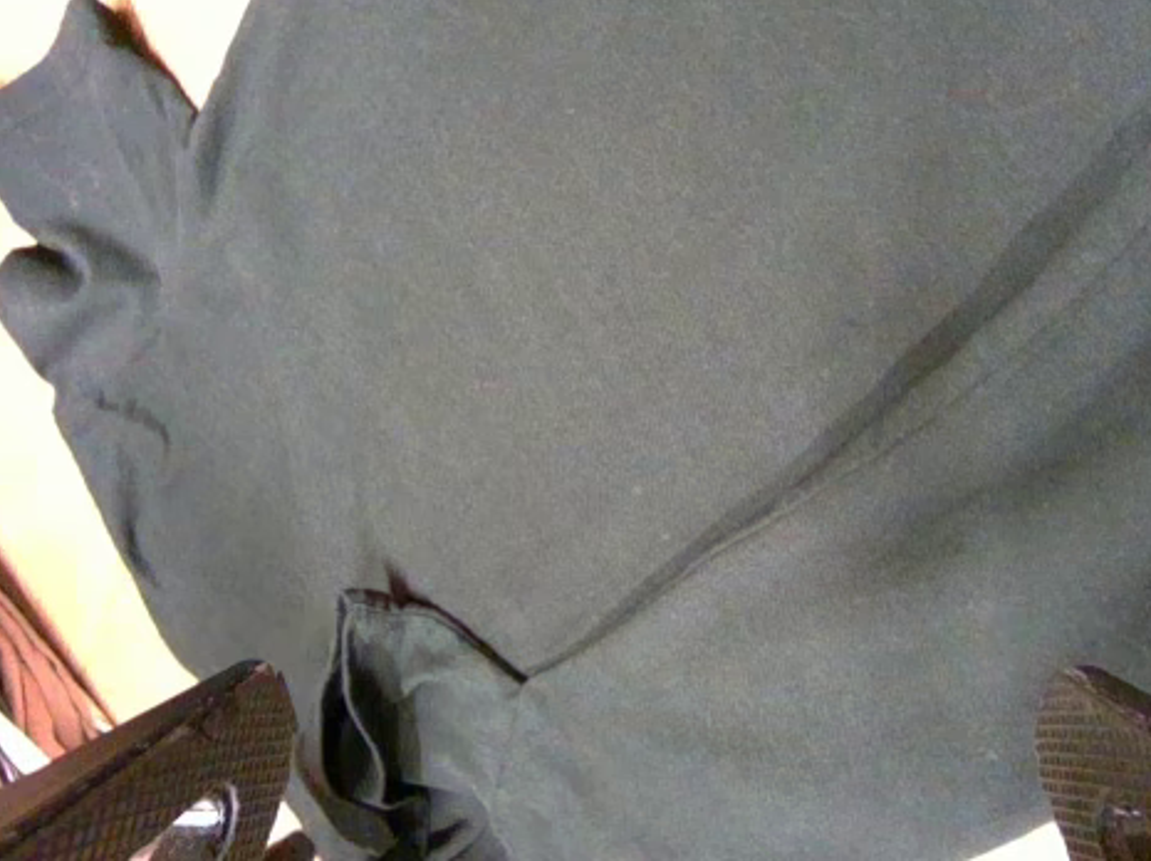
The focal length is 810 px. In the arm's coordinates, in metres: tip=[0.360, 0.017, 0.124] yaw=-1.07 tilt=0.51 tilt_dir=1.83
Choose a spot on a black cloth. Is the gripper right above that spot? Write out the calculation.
Black cloth: at (815, 330)
Going straight down, the gripper lands at: (914, 410)
Offset right in the image ~ -0.028 m
Offset up in the image ~ 0.018 m
Image right, in the arm's axes = (cos(yaw), sin(yaw)) = (cos(-1.07), sin(-1.07)) = (0.480, -0.877)
Image up, in the arm's axes = (-sin(yaw), cos(yaw)) = (0.877, 0.480)
Move = offset right * image right + offset up * image up = -0.028 * (0.480, -0.877) + 0.018 * (0.877, 0.480) = (0.002, 0.033) m
Target = tip + move = (0.360, 0.017) + (0.002, 0.033) = (0.362, 0.050) m
Length of the move = sqrt(0.002**2 + 0.033**2) = 0.033 m
Lined up (within 0.02 m)? 0.033 >= 0.02, so no
